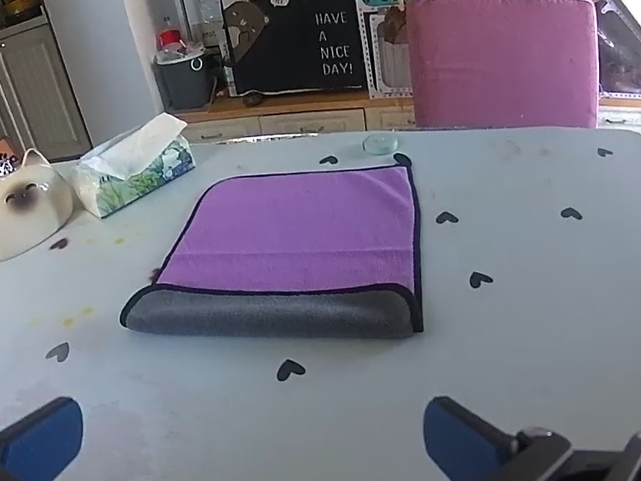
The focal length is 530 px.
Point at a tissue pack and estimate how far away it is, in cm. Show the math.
Position in the image: (145, 157)
Edges: (78, 195), (183, 137)
Size in pixels = sqrt((183 - 78)^2 + (195 - 137)^2) = 120 px
Physical size: about 18.0 cm
Distance = focal length * physical size / size in pixels = 530 * 18.0 / 120 = 79.5 cm
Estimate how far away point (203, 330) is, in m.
0.521
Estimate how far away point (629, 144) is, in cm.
65.1
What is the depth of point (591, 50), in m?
1.583
